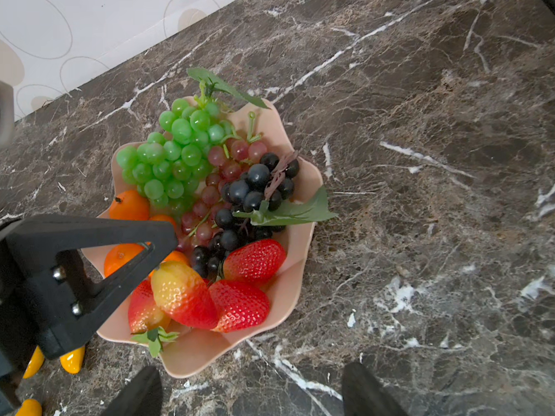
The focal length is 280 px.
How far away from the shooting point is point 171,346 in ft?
0.763

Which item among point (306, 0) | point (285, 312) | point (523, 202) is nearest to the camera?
point (285, 312)

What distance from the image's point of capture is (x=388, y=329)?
0.244m

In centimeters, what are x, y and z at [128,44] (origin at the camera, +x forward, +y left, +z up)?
(46.6, 25.6, 26.1)

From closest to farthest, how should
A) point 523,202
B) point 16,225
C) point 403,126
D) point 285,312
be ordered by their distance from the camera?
point 16,225
point 285,312
point 523,202
point 403,126

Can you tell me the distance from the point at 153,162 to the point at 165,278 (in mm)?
127

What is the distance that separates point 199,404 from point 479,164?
1.098ft

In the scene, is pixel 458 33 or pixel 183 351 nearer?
pixel 183 351

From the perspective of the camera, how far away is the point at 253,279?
0.234m

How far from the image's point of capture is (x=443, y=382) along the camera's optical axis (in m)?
0.223

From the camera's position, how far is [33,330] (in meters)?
0.130

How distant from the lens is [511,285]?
233 mm

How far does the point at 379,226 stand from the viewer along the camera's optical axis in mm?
273

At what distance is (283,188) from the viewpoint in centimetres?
23.3

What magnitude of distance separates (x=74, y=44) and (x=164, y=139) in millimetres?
338

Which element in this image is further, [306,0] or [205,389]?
[306,0]

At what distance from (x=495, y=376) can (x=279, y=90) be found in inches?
12.97

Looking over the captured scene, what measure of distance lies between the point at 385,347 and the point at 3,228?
28.1 centimetres

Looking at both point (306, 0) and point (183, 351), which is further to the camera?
point (306, 0)

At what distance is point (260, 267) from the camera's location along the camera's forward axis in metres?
0.234

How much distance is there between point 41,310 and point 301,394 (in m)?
0.209

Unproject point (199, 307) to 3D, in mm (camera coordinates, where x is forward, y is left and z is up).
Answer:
(175, 51, -60)

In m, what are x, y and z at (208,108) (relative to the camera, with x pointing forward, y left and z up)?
(0.261, 0.066, 0.087)
